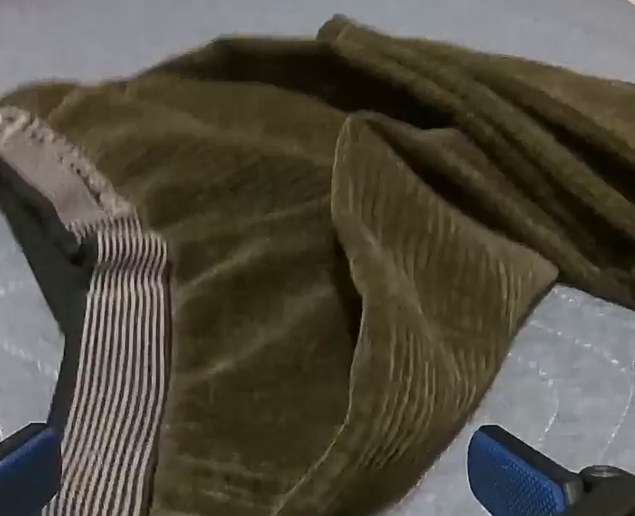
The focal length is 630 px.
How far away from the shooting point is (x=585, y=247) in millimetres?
377

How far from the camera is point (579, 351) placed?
33.7 centimetres

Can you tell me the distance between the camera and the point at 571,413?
0.986 ft

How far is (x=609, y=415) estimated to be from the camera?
30.1 centimetres
